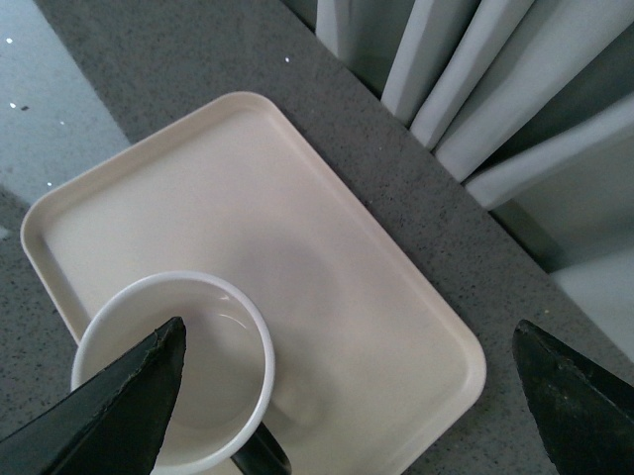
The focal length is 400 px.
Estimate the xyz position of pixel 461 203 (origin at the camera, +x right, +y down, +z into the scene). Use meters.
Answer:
(0.123, -0.033, 0.338)

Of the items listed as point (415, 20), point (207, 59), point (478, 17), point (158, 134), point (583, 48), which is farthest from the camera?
point (207, 59)

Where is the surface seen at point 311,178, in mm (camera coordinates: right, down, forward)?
(-5, -53, 330)

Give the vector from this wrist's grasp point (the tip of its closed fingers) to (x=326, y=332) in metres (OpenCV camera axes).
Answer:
(-0.001, 0.043, 0.185)

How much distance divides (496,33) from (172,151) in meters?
0.249

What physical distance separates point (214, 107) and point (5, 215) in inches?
7.09

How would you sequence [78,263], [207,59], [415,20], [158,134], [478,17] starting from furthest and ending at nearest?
[207,59]
[158,134]
[78,263]
[415,20]
[478,17]

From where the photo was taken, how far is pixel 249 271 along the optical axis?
0.297m

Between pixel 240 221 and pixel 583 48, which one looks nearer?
pixel 583 48

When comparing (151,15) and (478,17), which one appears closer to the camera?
(478,17)

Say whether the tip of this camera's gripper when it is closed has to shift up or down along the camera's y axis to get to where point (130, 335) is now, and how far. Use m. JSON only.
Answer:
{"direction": "down", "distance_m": 0.029}

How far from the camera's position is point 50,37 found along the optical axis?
1.183 ft

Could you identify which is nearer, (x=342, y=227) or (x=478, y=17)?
(x=478, y=17)

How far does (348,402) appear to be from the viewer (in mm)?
270

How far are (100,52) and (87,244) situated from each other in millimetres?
192

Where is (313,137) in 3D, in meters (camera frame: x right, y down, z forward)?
(-0.003, -0.092, 0.346)

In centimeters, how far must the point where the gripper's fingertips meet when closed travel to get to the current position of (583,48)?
18.6

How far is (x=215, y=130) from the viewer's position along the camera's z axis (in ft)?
1.110

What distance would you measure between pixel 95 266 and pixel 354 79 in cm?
27.8

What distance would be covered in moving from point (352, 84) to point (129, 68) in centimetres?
20.5

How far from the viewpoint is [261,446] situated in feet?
0.637

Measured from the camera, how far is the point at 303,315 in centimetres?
28.9

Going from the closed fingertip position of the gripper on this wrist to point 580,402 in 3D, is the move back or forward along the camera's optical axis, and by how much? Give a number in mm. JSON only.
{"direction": "back", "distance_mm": 23}

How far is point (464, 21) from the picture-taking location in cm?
24.9

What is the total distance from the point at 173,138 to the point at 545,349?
0.314 meters

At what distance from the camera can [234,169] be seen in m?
0.326

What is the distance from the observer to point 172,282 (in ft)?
0.690
